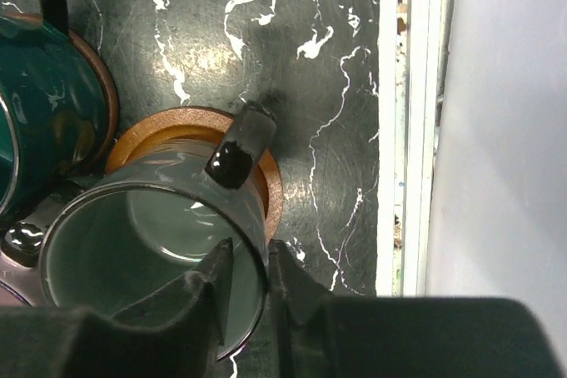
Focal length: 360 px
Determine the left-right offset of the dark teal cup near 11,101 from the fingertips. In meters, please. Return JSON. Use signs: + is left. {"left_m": 0.079}
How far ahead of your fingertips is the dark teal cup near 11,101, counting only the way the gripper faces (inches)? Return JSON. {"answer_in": 0.9}
